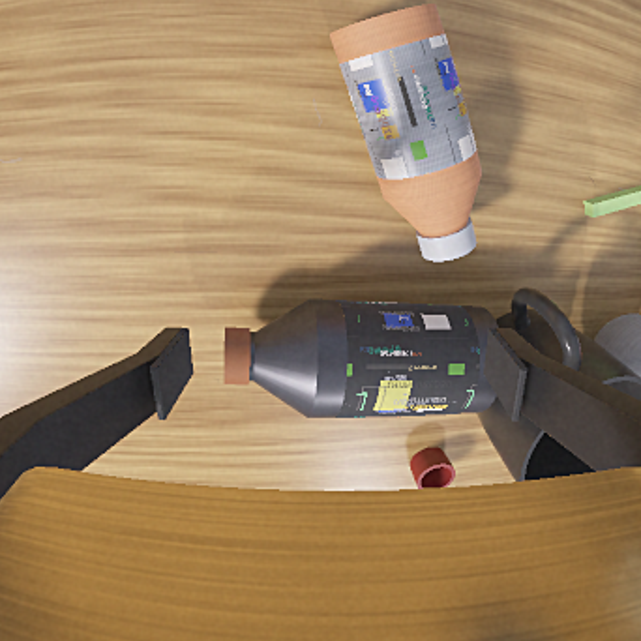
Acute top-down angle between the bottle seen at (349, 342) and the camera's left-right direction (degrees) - 7 deg
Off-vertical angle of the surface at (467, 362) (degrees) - 62 deg
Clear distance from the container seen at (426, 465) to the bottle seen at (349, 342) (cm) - 6.4 centimetres
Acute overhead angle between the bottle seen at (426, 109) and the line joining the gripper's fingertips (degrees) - 71 deg
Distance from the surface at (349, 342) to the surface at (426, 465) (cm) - 15.0 centimetres
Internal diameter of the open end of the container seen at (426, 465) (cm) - 2.4 centimetres
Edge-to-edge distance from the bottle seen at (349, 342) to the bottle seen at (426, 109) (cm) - 2.7 centimetres
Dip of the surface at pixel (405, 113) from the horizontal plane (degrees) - 23 deg
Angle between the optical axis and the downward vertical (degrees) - 28 deg
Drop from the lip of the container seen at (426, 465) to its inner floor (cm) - 1.6 centimetres
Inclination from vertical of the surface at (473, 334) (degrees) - 34 deg
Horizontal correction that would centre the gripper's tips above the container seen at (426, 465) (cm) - 19.8 centimetres
